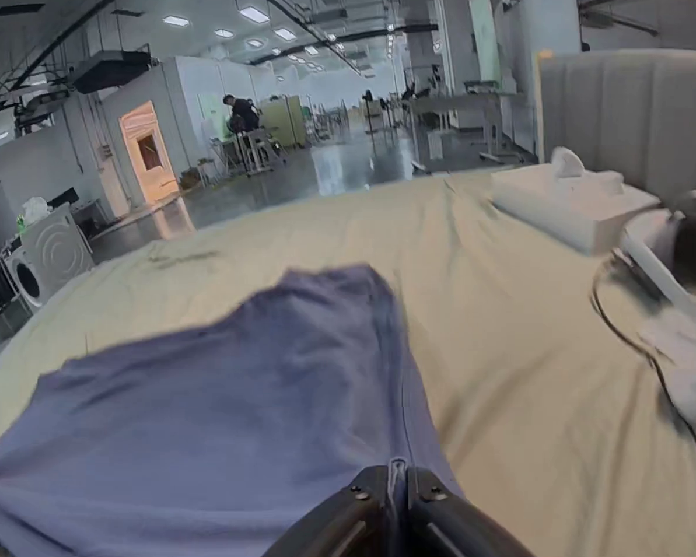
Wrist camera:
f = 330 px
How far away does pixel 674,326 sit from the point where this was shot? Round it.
Approx. 25 cm

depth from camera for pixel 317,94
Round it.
Approx. 629 cm

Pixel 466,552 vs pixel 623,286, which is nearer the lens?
Pixel 466,552

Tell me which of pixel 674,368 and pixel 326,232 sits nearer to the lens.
Pixel 674,368

